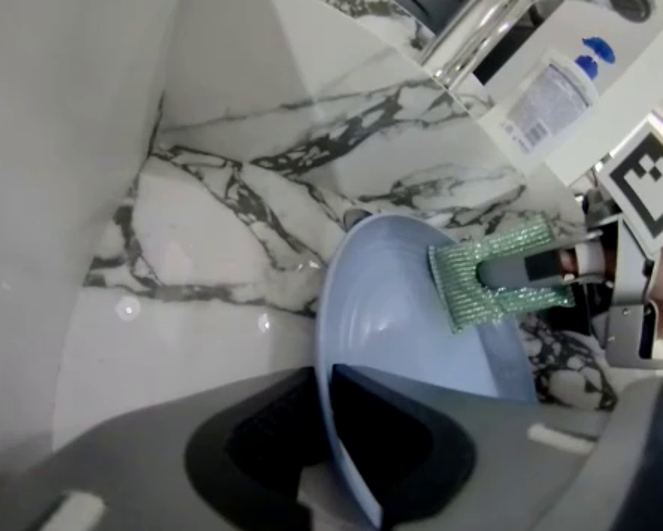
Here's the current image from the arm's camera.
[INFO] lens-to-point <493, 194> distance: 24.2 centimetres
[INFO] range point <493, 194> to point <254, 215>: 27.8 centimetres
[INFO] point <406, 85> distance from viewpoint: 13.1 centimetres
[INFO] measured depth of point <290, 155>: 17.3 centimetres
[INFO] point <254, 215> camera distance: 14.8 centimetres
